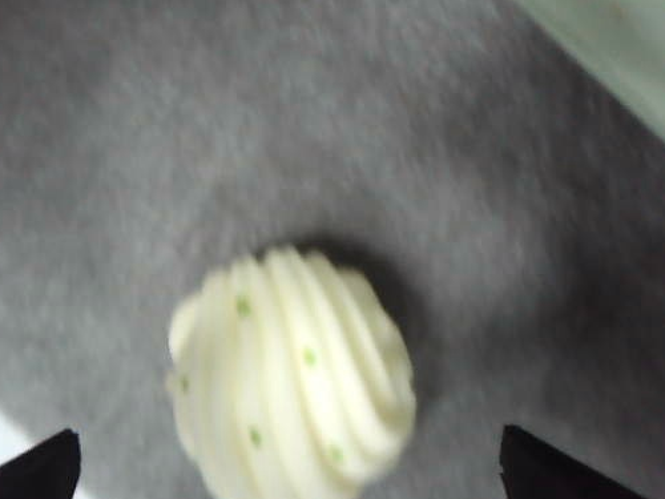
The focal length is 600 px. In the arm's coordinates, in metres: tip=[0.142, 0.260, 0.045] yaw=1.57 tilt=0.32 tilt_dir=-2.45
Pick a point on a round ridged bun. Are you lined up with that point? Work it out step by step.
Round ridged bun: at (293, 387)
Where the gripper would land: (294, 448)
Gap right in the picture ≈ 0.000 m
Gap up in the picture ≈ 0.014 m
Picture right, in the arm's axes = (cos(yaw), sin(yaw)) = (cos(1.57), sin(1.57)) = (0.001, 1.000)
Picture up, in the arm's axes = (-sin(yaw), cos(yaw)) = (-1.000, 0.001)
Move = gap right * picture right + gap up * picture up = 0.000 * (0.001, 1.000) + 0.014 * (-1.000, 0.001) = (-0.014, 0.000) m
Goal = tip + move = (0.142, 0.260) + (-0.014, 0.000) = (0.128, 0.260) m
Distance to move = sqrt((-0.014)^2 + 0.000^2) = 0.014 m
Lined up (within 0.02 m)? 0.014 < 0.02, so yes
